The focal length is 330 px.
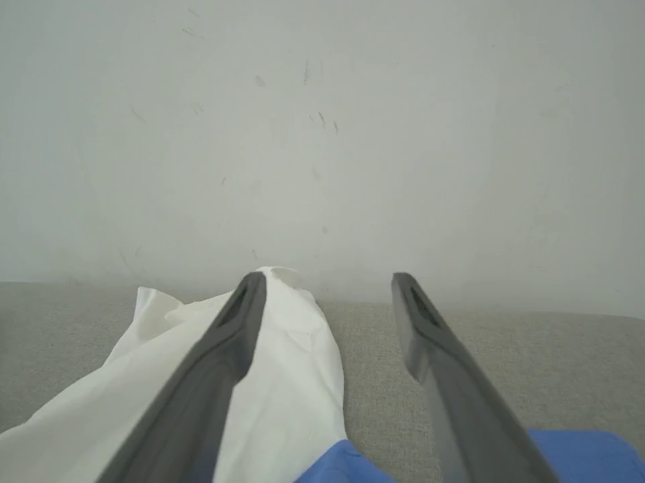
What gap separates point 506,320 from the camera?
368mm

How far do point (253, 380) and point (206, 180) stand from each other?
1.131ft

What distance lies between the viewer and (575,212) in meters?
0.429

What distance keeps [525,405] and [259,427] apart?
0.676 ft

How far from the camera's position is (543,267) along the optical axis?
0.472m

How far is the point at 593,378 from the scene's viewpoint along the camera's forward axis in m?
0.279

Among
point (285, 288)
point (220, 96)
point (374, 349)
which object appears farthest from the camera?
point (220, 96)

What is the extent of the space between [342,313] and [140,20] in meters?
0.466

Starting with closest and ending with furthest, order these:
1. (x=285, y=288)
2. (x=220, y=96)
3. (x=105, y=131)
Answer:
(x=285, y=288)
(x=220, y=96)
(x=105, y=131)

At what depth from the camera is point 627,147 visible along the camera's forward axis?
1.250 feet

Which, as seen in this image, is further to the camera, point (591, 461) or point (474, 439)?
point (591, 461)

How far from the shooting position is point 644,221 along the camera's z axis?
1.359 ft

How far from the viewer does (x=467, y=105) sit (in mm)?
400

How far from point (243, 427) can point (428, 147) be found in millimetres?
377

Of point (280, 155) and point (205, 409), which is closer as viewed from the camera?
point (205, 409)

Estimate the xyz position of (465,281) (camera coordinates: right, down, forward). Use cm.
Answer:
(22.1, 6.2, 50.8)

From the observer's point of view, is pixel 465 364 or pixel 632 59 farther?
pixel 632 59

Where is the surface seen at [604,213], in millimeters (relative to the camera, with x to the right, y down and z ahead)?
(375, -37, 422)

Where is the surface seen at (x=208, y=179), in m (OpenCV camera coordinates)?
(-0.177, -0.097, 0.520)

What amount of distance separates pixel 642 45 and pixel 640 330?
317 mm

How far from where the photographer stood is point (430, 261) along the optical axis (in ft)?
1.659

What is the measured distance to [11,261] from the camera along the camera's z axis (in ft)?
2.311

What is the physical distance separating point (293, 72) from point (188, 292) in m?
0.435
